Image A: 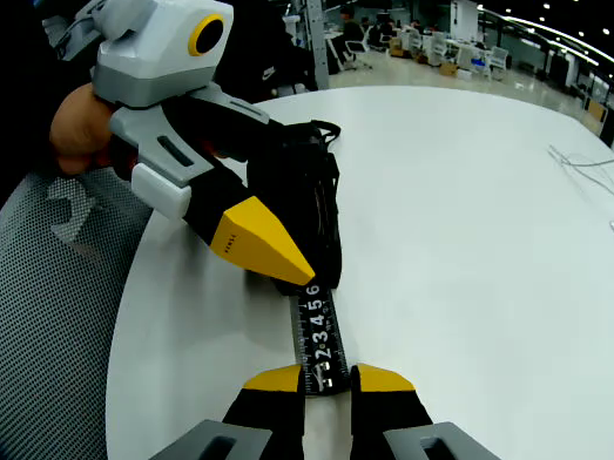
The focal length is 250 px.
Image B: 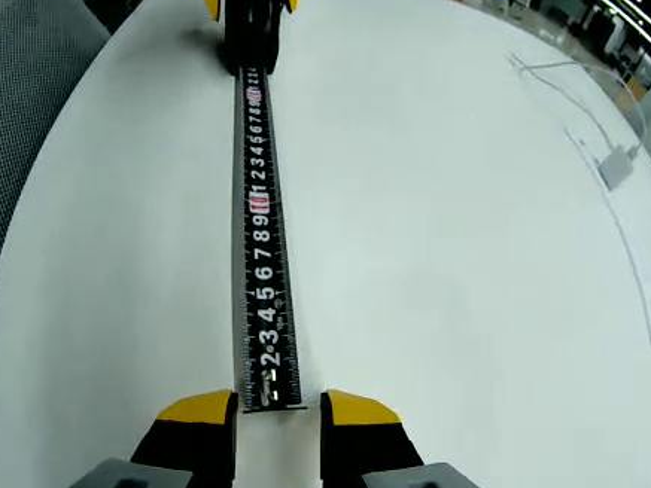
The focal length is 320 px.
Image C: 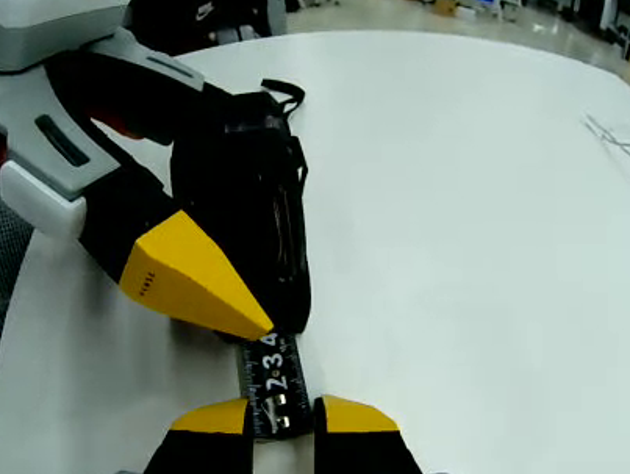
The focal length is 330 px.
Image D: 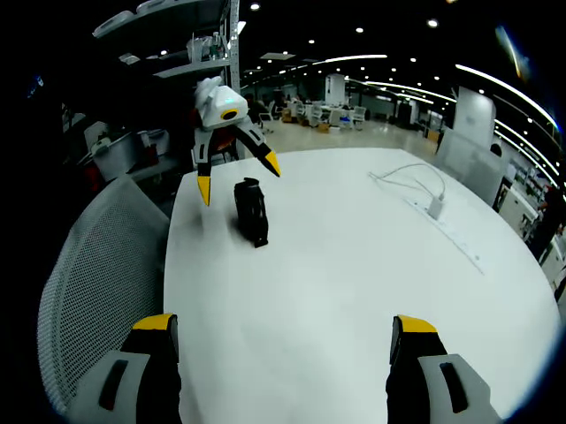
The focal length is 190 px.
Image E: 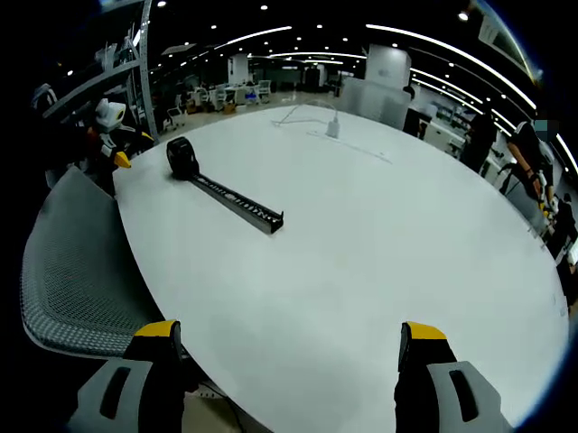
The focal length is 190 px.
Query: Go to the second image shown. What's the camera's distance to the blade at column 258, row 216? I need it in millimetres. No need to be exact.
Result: Approximately 162 millimeters
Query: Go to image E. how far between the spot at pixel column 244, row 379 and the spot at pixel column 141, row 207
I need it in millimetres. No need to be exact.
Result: Approximately 329 millimeters
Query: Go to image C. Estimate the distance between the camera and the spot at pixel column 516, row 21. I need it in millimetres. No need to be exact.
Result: Approximately 3028 millimeters
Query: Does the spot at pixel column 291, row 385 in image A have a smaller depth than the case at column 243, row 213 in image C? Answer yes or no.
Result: Yes
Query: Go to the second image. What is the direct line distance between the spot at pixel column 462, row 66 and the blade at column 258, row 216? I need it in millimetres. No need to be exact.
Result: Approximately 289 millimeters
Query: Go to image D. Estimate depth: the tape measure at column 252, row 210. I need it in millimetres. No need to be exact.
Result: Approximately 303 millimeters
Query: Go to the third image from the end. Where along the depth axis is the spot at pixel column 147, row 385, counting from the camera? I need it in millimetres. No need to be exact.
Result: Approximately 125 millimeters
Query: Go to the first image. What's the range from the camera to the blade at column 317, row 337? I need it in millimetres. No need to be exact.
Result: Approximately 120 millimeters
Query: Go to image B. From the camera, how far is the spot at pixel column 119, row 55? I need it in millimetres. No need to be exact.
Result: Approximately 221 millimeters
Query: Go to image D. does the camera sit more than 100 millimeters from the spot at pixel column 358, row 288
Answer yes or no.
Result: Yes
